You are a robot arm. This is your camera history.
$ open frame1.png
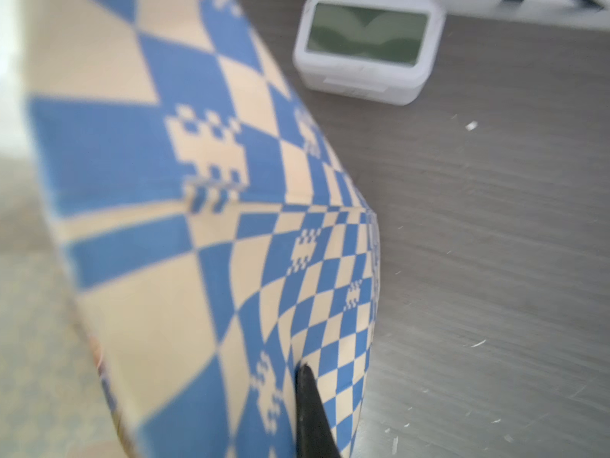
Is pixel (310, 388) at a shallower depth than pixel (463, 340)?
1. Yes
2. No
1
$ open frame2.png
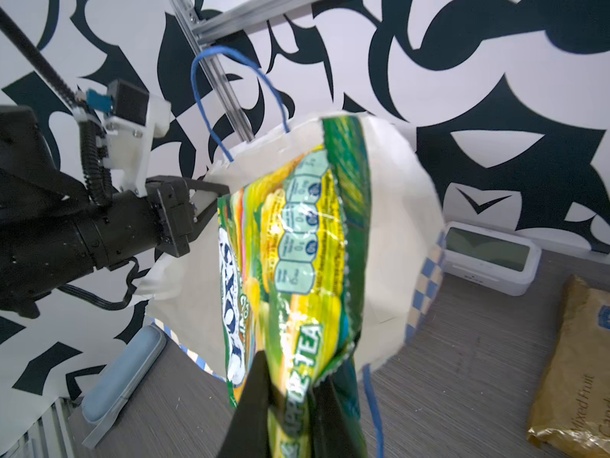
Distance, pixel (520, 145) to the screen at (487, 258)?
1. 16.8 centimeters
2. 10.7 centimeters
1
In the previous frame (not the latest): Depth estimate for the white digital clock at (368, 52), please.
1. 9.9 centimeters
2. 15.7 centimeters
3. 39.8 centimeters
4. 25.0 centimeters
4
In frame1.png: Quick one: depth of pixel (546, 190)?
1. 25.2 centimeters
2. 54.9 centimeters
1
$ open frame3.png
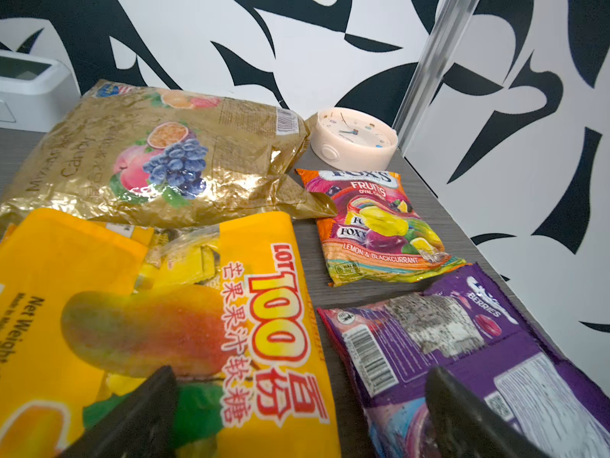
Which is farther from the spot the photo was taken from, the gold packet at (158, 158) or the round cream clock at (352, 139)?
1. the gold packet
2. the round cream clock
2
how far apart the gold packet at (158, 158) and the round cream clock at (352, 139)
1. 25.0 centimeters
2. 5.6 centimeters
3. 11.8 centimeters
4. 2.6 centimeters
1
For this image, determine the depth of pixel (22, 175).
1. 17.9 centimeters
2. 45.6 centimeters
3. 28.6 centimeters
1
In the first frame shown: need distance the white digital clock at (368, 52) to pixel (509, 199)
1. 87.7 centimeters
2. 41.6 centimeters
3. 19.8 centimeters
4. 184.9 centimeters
3
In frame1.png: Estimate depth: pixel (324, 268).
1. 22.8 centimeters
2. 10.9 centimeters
2
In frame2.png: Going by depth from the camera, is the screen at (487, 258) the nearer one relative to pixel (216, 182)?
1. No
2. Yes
1
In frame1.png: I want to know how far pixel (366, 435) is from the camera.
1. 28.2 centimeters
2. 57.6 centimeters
1
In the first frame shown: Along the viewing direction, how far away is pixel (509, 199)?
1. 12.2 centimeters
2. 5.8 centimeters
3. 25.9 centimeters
3
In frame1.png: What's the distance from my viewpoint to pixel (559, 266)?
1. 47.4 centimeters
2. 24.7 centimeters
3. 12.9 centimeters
2
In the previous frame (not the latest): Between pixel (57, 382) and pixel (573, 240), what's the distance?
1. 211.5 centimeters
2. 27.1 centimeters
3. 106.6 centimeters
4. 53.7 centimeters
3
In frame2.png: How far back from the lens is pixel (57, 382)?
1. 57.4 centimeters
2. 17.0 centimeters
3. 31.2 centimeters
1
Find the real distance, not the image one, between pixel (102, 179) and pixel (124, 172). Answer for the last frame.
1.4 centimeters
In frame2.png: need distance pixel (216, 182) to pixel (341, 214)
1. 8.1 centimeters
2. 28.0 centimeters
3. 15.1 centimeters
2
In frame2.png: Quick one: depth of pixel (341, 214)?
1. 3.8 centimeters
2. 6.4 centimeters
2
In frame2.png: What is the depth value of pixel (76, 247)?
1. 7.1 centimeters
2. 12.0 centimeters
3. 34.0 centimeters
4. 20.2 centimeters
4
